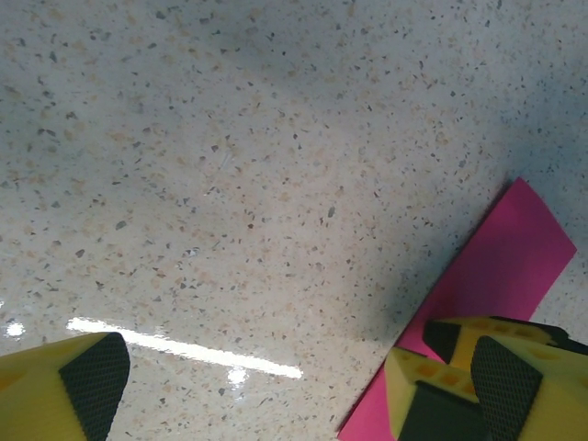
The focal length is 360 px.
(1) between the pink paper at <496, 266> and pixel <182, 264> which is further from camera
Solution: It's the pink paper at <496, 266>.
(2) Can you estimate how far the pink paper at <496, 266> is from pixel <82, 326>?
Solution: I'd say 23.7 cm.
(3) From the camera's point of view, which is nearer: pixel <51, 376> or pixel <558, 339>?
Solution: It's pixel <51, 376>.
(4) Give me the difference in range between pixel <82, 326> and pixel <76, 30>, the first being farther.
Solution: About 2.3 cm.
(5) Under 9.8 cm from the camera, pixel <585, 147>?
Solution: No.
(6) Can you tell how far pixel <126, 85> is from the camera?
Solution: Approximately 13.4 cm.
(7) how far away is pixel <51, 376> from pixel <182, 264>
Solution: approx 8.9 cm
